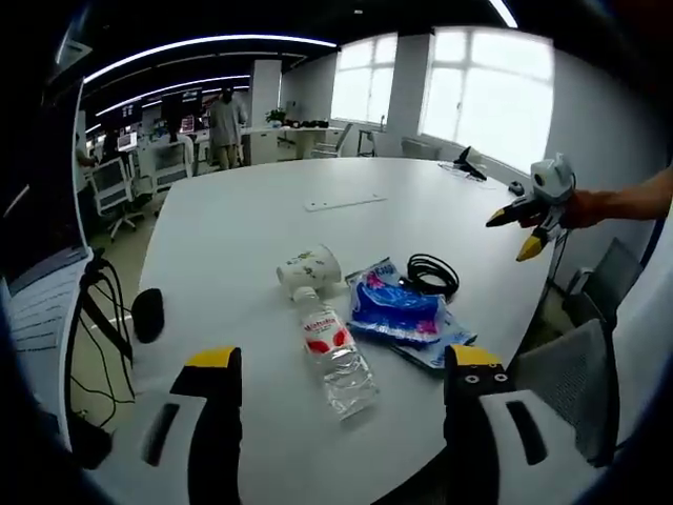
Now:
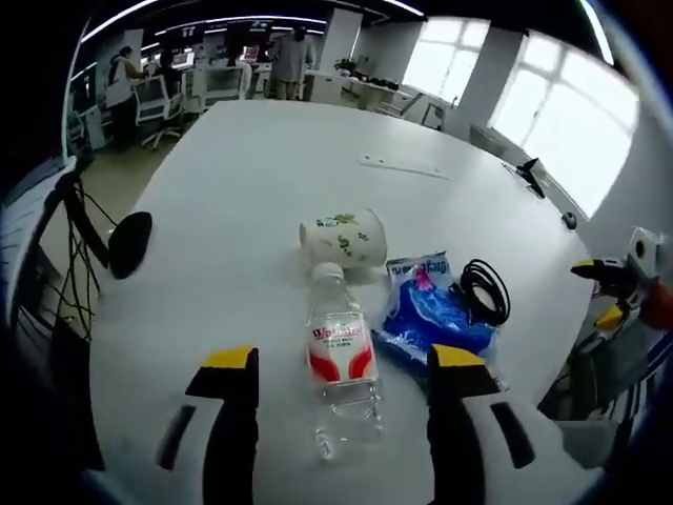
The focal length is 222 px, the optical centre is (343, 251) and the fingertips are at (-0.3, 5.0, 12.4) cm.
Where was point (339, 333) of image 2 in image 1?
[321, 324]
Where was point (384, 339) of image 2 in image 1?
[356, 326]
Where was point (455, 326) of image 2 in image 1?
[408, 304]
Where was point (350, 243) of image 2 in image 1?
[313, 269]
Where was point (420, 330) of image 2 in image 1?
[382, 315]
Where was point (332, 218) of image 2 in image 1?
[296, 257]
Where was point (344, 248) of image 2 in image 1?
[309, 274]
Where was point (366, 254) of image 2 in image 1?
[325, 273]
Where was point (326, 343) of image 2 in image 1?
[315, 332]
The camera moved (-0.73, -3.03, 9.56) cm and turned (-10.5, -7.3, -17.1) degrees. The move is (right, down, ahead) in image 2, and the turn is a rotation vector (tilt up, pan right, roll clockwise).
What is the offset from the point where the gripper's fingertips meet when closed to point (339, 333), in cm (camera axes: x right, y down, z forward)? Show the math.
Match in image 1: (321, 324)
Lens distortion: small
Without the rotation = (321, 324) rotated by (10.5, 7.3, 17.1) degrees = (336, 276)
Disparity in y = 276 - 333 = -57 px
Pixels from centre = 276 - 251 = 25 px
Depth = (focal length * move down - pixels from centre * move ahead) / disparity = (222 * (-3.03) - 25 * 9.56) / (-57) = (-672.66 - 239) / (-57) = -911.66 / (-57) = 16.0 cm
Right of the camera: about -0.3 cm
Down from the camera: about 6.2 cm
Offset = (right, down, depth) - fingertips = (-0.3, 6.2, 16.0) - (-0.3, 5.0, 12.4) = (0.0, 1.2, 3.6) cm
Between the fingers? no
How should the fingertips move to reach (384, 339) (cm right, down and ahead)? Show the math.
Match in image 1: (356, 326)
Lens distortion: small
Without the rotation = (356, 326) rotated by (10.5, 7.3, 17.1) degrees = (367, 288)
Disparity in y = 288 - 339 = -51 px
Pixels from centre = 288 - 251 = 37 px
Depth = (focal length * move down - pixels from centre * move ahead) / disparity = (222 * (-3.03) - 37 * 9.56) / (-51) = (-672.66 - 353.72) / (-51) = -1026.38 / (-51) = 20.1 cm
Right of the camera: about 4.0 cm
Down from the camera: about 8.5 cm
Offset = (right, down, depth) - fingertips = (4.0, 8.5, 20.1) - (-0.3, 5.0, 12.4) = (4.3, 3.5, 7.7) cm
Between the fingers? no
